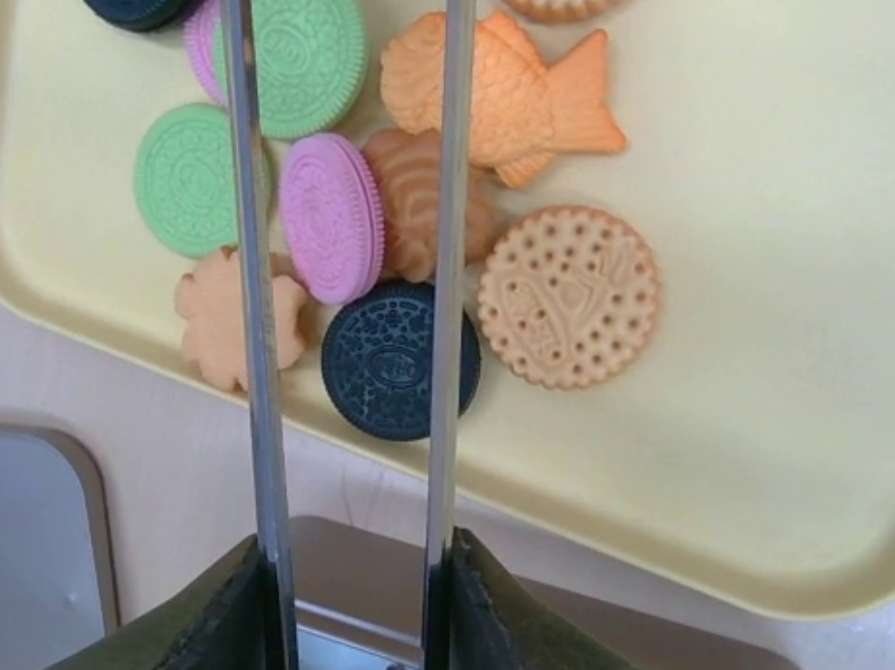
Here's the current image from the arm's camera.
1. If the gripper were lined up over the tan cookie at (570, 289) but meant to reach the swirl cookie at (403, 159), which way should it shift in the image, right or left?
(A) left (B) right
(A)
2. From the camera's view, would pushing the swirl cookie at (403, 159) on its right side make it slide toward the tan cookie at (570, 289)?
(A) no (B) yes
(A)
